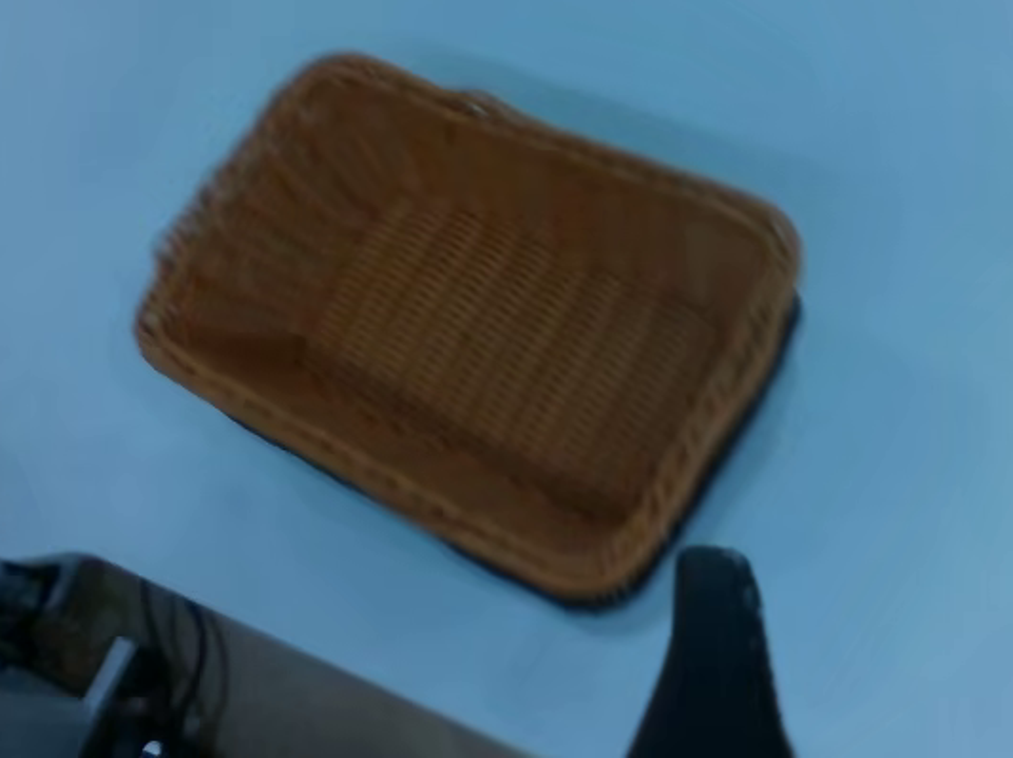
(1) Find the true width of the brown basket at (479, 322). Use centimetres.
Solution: Looks like 19.7 cm.
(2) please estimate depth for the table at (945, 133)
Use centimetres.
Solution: I'd say 67.2 cm.
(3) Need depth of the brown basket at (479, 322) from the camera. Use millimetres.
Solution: 651 mm or so.
